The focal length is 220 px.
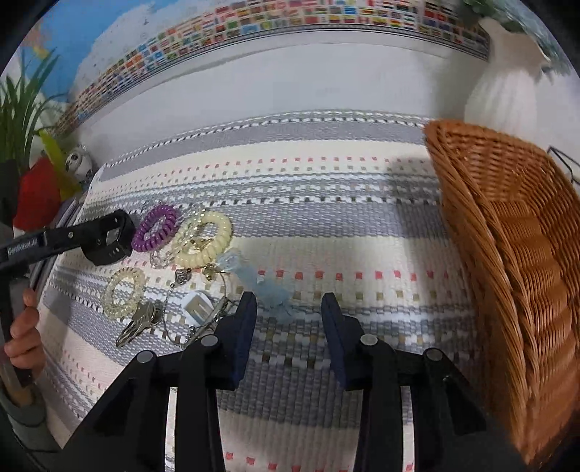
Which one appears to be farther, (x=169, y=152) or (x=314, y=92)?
(x=169, y=152)

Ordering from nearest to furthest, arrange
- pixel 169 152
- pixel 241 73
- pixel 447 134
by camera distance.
pixel 447 134, pixel 241 73, pixel 169 152

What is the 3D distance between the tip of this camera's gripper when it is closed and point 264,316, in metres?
0.019

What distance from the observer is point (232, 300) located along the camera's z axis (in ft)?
0.460

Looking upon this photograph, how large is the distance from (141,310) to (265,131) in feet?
0.750

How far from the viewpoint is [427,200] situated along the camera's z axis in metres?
0.160

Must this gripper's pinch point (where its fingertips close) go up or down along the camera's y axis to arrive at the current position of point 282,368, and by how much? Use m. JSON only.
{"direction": "down", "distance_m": 0.035}

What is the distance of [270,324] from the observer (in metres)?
0.127

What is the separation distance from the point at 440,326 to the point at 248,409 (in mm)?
123

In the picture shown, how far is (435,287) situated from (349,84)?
24.2cm

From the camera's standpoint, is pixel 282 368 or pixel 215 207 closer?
pixel 282 368

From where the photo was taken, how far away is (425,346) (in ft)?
0.331

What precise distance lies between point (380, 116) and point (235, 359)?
0.927 feet

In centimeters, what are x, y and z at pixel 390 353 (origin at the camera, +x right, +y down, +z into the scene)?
(3.6, 3.9, 6.6)

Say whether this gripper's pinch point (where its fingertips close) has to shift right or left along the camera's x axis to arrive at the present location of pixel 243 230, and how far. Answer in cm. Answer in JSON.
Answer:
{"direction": "left", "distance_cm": 3.7}

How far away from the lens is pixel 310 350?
0.114 m

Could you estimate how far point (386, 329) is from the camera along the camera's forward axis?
0.113 meters

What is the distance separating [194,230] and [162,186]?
105mm

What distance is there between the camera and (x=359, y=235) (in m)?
0.153

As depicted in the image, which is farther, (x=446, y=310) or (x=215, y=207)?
(x=215, y=207)

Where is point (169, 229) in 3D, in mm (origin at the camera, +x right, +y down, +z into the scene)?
(-107, -10, 179)

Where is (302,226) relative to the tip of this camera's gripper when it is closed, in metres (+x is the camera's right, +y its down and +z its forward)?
(0.009, -0.048, 0.036)

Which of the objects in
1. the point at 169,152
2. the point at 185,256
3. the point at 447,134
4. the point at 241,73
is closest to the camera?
the point at 447,134

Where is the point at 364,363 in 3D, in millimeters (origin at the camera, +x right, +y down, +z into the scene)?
(26, 42, 66)

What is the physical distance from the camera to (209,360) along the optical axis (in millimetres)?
66

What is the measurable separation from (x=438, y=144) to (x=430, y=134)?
0.045 feet

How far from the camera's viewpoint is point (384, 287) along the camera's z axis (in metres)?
0.127
